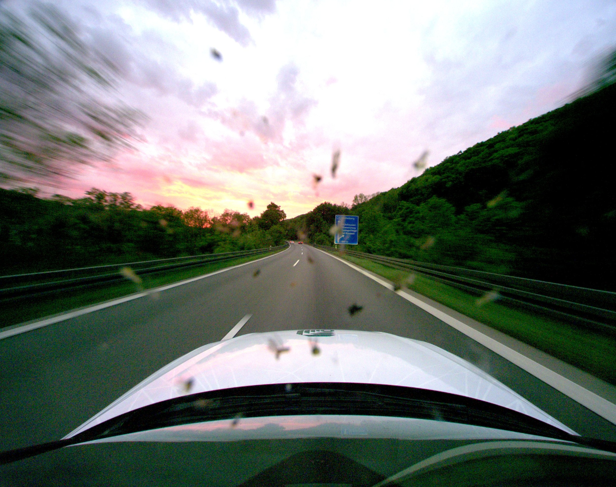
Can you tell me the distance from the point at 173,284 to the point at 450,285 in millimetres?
9786

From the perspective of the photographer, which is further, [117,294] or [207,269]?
[207,269]

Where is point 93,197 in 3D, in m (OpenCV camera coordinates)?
(-65.07, -13.13, 68.40)

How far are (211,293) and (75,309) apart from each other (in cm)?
310

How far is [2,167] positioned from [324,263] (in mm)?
16177

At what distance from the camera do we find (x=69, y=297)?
610 cm

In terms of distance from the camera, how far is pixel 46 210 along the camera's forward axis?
56802mm

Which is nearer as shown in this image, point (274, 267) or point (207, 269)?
point (207, 269)

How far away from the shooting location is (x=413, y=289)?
7.54m

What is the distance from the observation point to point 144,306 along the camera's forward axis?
5801 mm

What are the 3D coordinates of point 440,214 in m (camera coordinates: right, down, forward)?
(19.40, -4.16, 35.00)

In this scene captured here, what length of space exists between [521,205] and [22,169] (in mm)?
20964

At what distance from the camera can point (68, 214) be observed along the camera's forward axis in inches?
2317

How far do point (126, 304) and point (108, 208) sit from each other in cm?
8682

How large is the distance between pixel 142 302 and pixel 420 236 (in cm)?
3686

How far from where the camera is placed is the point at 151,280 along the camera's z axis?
8.92 m

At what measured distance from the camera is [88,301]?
20.5 ft

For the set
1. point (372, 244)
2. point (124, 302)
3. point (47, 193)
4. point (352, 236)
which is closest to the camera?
point (124, 302)

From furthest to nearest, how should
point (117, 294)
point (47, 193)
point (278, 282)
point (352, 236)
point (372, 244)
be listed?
point (352, 236)
point (372, 244)
point (47, 193)
point (278, 282)
point (117, 294)

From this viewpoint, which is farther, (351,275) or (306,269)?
(306,269)

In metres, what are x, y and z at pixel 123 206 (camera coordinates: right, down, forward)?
(-59.20, -10.96, 72.27)

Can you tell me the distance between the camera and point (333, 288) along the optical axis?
7961 mm

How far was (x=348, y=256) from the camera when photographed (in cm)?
2226
